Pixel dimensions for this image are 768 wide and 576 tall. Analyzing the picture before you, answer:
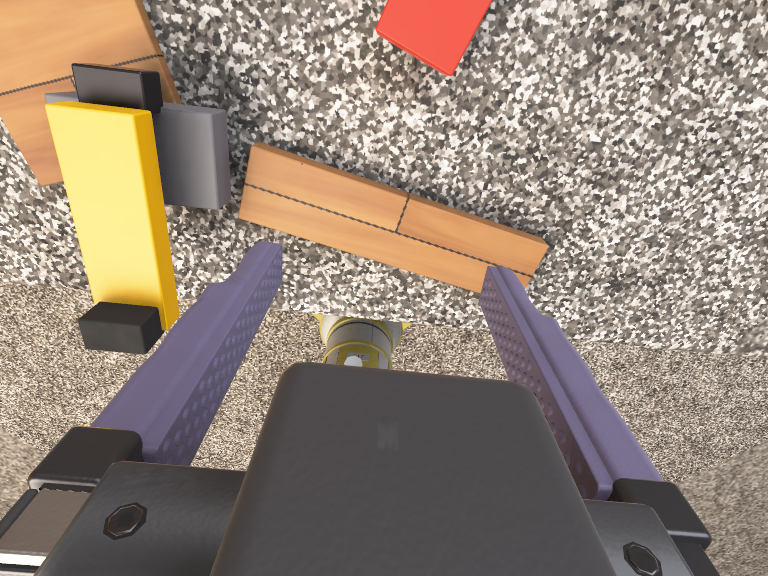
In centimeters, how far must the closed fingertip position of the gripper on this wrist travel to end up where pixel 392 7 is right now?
23.3

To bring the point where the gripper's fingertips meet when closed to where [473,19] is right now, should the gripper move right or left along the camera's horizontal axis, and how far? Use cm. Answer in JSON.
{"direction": "right", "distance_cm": 6.5}

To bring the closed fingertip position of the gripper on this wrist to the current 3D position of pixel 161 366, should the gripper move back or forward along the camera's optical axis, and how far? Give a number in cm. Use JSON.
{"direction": "back", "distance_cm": 7.6}

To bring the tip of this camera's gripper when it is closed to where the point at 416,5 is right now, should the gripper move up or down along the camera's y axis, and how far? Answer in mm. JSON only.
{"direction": "up", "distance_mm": 195}

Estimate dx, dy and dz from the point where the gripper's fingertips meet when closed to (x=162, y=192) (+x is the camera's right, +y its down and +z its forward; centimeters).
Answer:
(-17.8, -7.1, 16.7)

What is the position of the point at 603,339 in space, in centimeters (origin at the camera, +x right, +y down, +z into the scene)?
(26.0, 6.1, 49.4)

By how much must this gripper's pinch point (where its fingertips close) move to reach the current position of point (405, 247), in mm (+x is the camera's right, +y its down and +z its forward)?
(22, -34, 248)

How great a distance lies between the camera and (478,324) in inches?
19.13

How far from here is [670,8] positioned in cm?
34.2

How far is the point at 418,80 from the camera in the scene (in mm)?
368

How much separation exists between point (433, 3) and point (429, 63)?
3.7cm

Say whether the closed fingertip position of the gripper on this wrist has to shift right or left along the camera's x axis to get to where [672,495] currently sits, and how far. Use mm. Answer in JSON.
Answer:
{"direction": "right", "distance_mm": 53}

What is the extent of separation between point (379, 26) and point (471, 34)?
0.221 feet

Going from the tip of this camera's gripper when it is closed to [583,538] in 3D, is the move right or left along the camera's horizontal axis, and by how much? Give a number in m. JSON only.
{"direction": "right", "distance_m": 0.016}

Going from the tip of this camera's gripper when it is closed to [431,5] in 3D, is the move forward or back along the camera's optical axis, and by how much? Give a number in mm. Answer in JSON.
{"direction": "forward", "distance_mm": 127}

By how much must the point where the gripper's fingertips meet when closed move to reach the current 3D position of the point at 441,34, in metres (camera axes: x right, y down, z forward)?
(0.042, -0.179, 0.136)

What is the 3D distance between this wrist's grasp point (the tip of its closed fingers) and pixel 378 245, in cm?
25.0

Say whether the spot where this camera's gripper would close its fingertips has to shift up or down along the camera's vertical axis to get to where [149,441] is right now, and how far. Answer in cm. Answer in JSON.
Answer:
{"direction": "down", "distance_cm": 3.4}

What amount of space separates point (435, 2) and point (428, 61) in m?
0.037

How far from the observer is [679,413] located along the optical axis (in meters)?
1.584
